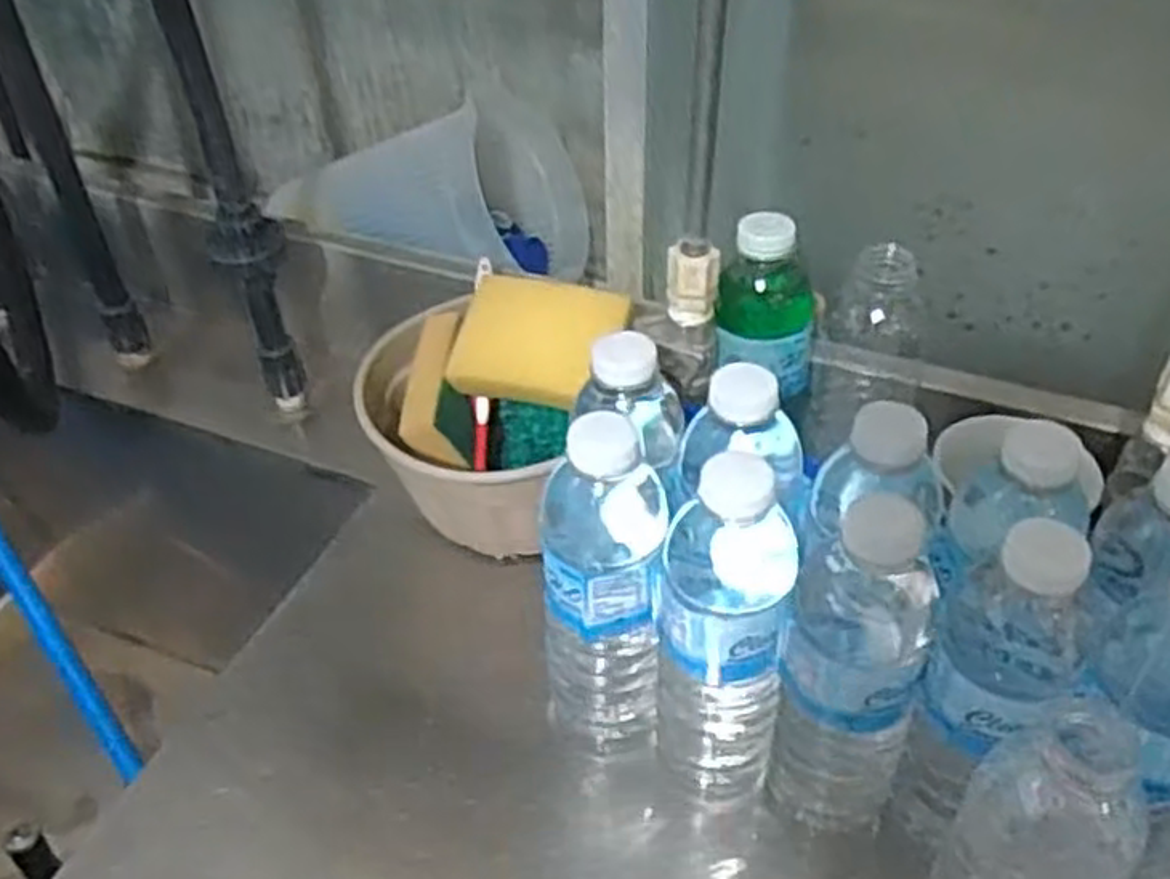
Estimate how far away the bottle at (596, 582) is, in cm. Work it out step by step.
Edges: (607, 410), (607, 755)
Physical size ≈ 16.9 cm
Apparent size = 755 - 410 = 345 px
Focal length ≈ 1080 px
Distance = focal length * physical size / apparent size = 1080 * 16.9 / 345 = 52.9 cm
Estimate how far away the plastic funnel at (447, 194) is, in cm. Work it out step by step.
Edges: (266, 202), (589, 249)
Physical size ≈ 24.0 cm
Apparent size = sqrt((589 - 266)^2 + (249 - 202)^2) = 326 px
Distance = focal length * physical size / apparent size = 1080 * 24.0 / 326 = 79.5 cm
